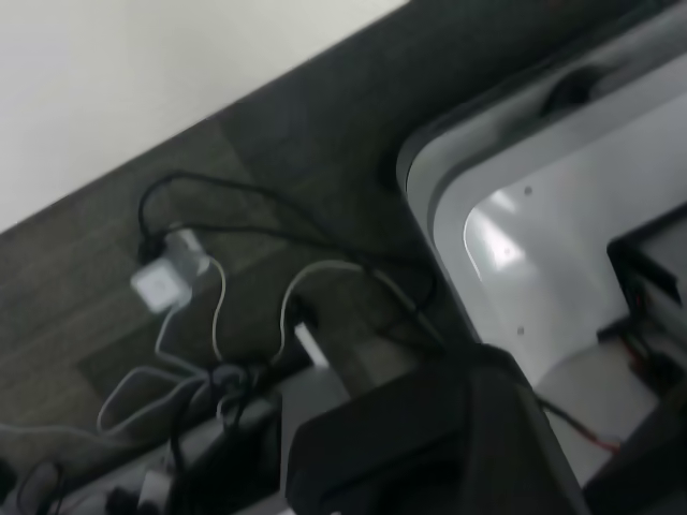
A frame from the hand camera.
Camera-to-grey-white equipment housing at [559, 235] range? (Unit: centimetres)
43.2

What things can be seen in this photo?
Cables, a small white block, a grey-white housing, dark floor, black gripper parts

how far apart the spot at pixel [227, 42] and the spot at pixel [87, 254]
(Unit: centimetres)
88.8

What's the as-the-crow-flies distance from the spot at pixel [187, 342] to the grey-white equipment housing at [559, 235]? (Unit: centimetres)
87.5

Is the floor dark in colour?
Yes, the floor is dark grey.

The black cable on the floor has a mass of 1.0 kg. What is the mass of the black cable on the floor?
The black cable has a mass of 1.0 kg.

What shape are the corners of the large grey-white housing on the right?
Rounded

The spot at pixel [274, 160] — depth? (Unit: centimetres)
109.1

